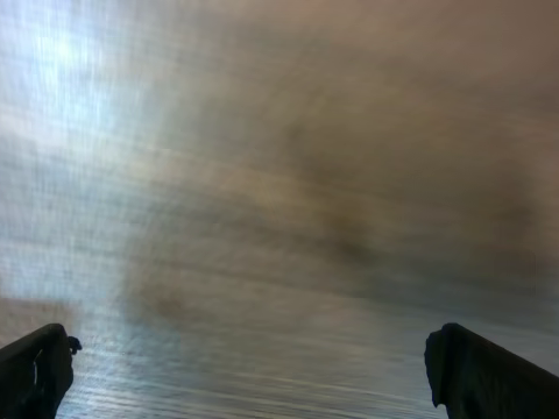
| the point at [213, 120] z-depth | 0.110m |
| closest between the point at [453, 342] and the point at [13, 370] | the point at [13, 370] |
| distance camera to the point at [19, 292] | 0.112m |
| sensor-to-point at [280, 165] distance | 0.114m |
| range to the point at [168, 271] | 0.115m |
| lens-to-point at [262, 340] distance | 0.121m |
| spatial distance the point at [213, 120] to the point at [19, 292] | 0.081m |
